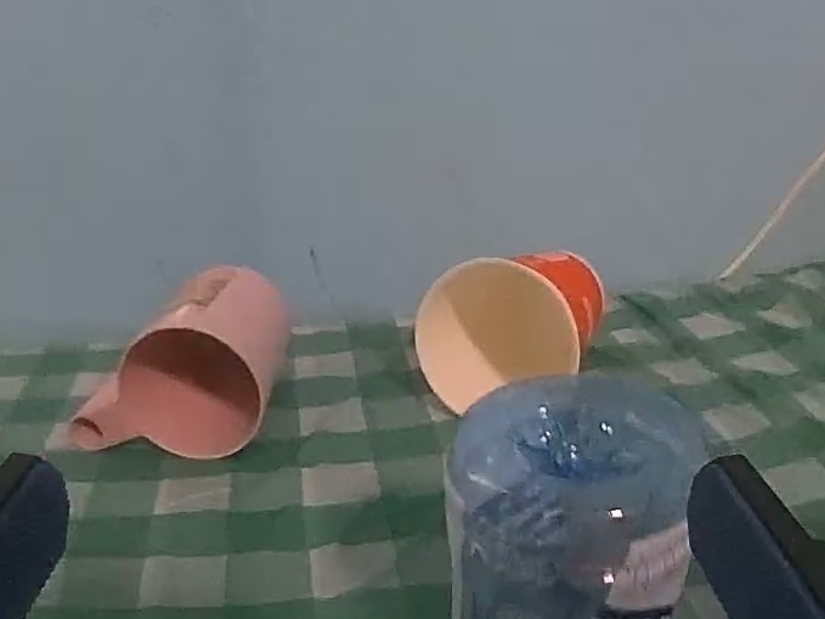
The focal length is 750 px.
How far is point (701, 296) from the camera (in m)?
0.50
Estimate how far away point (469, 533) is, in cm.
16.9
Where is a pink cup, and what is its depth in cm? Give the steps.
Position in the image: (203, 380)
Edge pixels: (137, 336), (258, 432)
Size in the image = sqrt((258 - 137)^2 + (432 - 336)^2) = 154 px
Actual size: about 7.6 cm
Distance = focal length * actual size / size in the image = 750 * 7.6 / 154 = 37.0 cm
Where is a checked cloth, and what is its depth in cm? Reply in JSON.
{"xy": [256, 587], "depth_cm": 27.0}
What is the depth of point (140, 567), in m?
0.28
